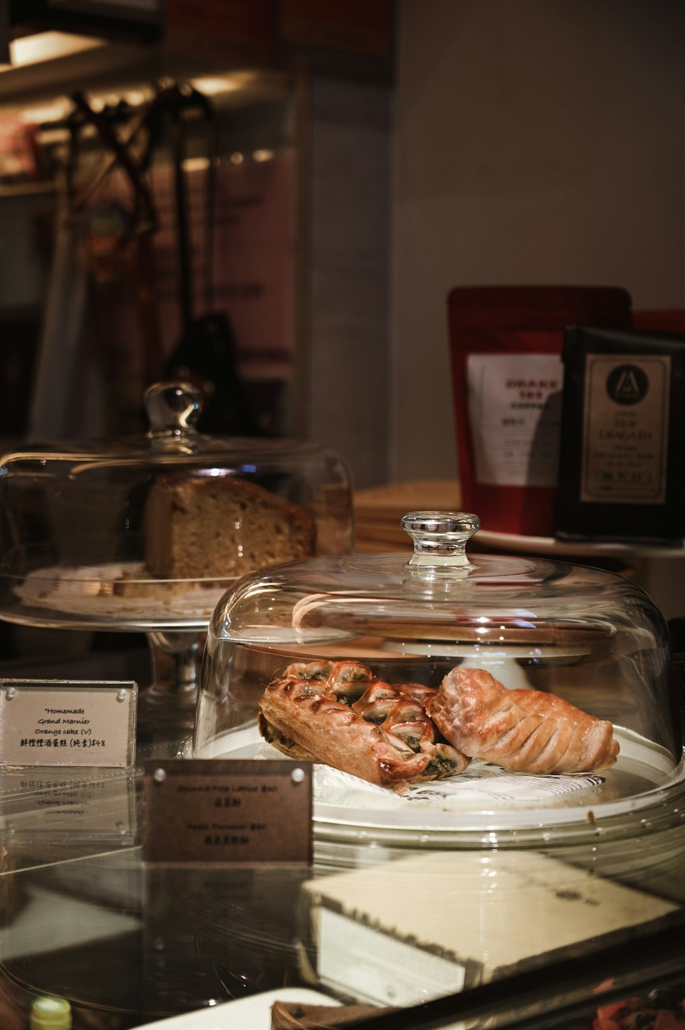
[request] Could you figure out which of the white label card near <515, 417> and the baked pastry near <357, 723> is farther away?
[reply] The white label card
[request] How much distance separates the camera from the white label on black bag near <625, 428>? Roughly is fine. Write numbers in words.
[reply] One hundred thirty-eight centimetres
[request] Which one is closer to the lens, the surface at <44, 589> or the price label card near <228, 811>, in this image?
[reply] The price label card near <228, 811>
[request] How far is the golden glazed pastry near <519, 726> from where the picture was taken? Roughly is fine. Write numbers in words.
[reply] One hundred six centimetres
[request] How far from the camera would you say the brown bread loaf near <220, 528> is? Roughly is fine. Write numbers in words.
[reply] One hundred forty centimetres
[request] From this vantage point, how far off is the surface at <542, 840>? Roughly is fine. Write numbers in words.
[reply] One hundred centimetres
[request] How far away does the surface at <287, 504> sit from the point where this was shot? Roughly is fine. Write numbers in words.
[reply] One hundred forty-three centimetres
